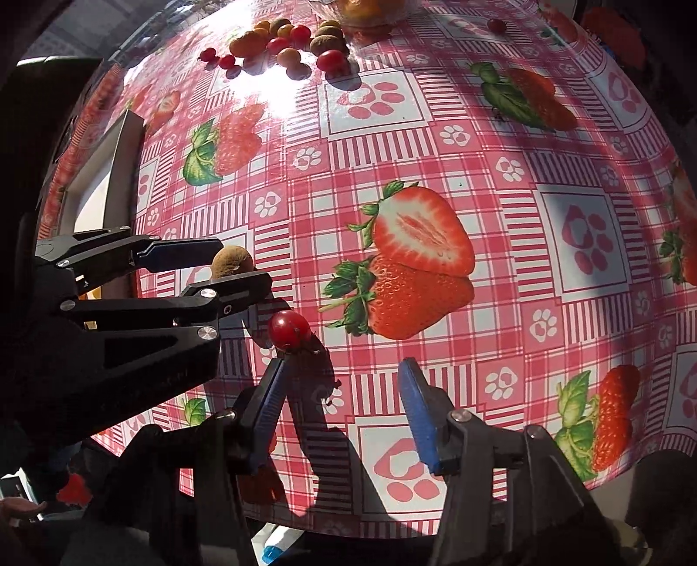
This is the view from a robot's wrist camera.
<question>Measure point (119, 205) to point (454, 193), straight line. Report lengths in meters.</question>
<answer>0.304</answer>
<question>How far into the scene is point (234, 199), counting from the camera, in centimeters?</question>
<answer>17.4</answer>
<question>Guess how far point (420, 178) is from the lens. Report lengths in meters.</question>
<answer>0.143</answer>
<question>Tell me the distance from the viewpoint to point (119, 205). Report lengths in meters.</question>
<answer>0.195</answer>
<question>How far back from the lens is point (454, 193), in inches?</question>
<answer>5.4</answer>
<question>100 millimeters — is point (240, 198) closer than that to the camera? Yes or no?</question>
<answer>no</answer>
